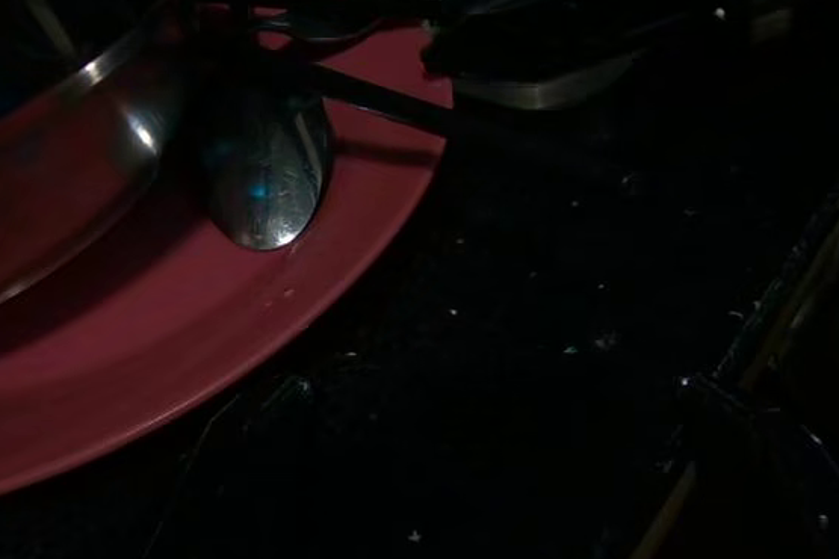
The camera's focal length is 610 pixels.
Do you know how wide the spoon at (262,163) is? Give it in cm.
I'd put it at 3.7 cm.
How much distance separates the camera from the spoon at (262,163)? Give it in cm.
The spoon at (262,163) sits about 16.4 cm away.
